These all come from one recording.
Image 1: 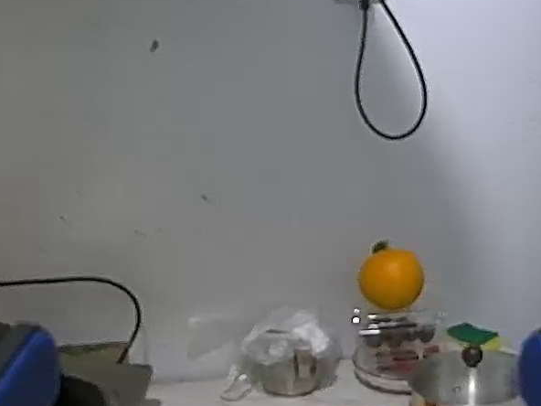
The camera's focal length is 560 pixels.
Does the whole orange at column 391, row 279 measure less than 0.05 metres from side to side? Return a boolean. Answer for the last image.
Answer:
False
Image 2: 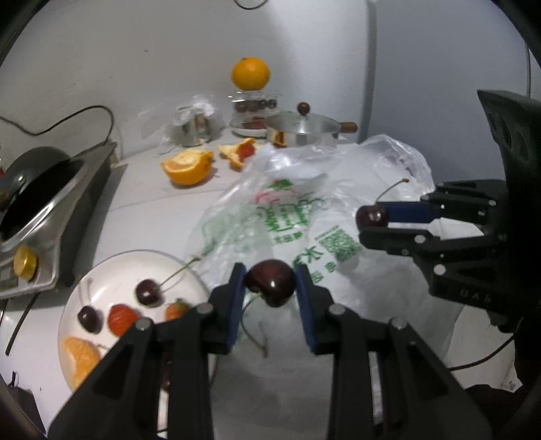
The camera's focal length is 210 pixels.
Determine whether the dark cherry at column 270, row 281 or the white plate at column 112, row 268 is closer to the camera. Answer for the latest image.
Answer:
It's the dark cherry.
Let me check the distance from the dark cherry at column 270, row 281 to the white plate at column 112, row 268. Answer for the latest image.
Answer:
Around 0.191 metres.
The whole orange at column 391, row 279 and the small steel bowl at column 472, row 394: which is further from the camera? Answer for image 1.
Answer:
My answer is the whole orange.
